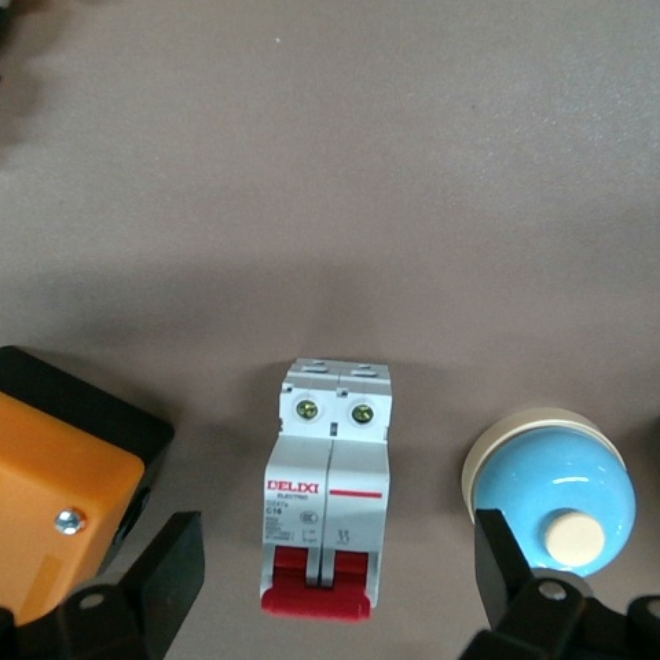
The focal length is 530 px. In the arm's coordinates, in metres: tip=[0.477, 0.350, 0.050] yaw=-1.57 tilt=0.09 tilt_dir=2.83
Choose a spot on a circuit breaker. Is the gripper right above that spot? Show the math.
Circuit breaker: at (329, 488)
Spot straight below the gripper: (338, 525)
Gap right in the image ≈ -0.001 m
Gap up in the image ≈ 0.018 m
Image right, in the arm's axes = (cos(yaw), sin(yaw)) = (cos(-1.57), sin(-1.57)) = (0.001, -1.000)
Image up, in the arm's axes = (-sin(yaw), cos(yaw)) = (1.000, 0.001)
Move = gap right × image right + gap up × image up = -0.001 × (0.001, -1.000) + 0.018 × (1.000, 0.001) = (0.018, 0.001) m
Goal = tip + move = (0.477, 0.350) + (0.018, 0.001) = (0.495, 0.351) m
Distance to move = √(0.018² + 0.001²) = 0.018 m
Lined up (within 0.02 m)? 0.018 < 0.02, so yes
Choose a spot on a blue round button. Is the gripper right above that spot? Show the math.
Blue round button: at (547, 495)
Spot straight below the gripper: (338, 525)
Gap right in the image ≈ 0.070 m
Gap up in the image ≈ 0.000 m
Image right, in the arm's axes = (cos(yaw), sin(yaw)) = (cos(-1.57), sin(-1.57)) = (0.001, -1.000)
Image up, in the arm's axes = (-sin(yaw), cos(yaw)) = (1.000, 0.001)
Move = gap right × image right + gap up × image up = 0.070 × (0.001, -1.000) + 0.000 × (1.000, 0.001) = (0.000, -0.070) m
Goal = tip + move = (0.477, 0.350) + (0.000, -0.070) = (0.477, 0.280) m
Distance to move = √(0.000² + (-0.070)²) = 0.070 m
Lined up (within 0.02 m)? 0.070 ≥ 0.02, so no
